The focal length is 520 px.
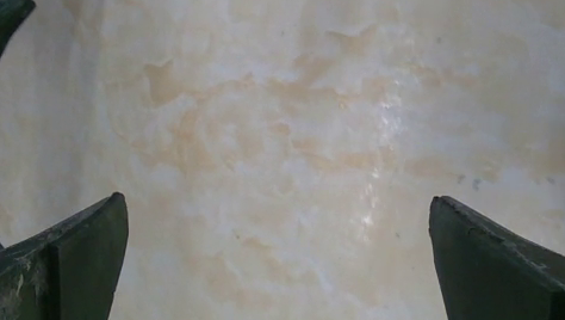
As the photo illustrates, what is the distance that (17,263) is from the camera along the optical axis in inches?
3.76

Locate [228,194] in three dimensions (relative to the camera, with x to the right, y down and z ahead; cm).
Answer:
(-3.2, 2.0, 30.8)

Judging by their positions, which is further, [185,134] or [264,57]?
[185,134]

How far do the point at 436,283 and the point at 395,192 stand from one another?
43 mm

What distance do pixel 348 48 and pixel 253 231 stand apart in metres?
0.119

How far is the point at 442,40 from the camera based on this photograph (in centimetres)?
21.0

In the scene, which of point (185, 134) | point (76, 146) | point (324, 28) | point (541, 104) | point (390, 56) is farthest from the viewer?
point (76, 146)

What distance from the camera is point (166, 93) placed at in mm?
335

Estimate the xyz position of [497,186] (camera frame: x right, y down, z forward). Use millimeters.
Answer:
(86, 11, 204)

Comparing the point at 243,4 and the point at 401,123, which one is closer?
the point at 401,123

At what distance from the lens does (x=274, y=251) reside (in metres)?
0.289

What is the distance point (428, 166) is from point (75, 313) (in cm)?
15.6

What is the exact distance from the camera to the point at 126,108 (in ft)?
1.203

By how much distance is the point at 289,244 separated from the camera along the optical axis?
11.07 inches

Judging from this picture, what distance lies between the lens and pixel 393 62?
0.226 meters

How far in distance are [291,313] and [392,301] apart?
0.216ft

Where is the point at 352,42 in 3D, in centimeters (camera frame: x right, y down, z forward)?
(3.3, -5.5, 23.9)

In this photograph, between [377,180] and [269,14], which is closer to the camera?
[377,180]

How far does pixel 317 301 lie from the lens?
27.3 centimetres

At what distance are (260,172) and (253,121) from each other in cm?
2.9

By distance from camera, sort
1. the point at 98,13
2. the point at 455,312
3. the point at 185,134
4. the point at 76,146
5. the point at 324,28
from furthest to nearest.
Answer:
the point at 76,146
the point at 98,13
the point at 185,134
the point at 324,28
the point at 455,312

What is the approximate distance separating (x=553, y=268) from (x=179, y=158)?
0.268 m

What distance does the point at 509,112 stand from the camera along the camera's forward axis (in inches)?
7.76
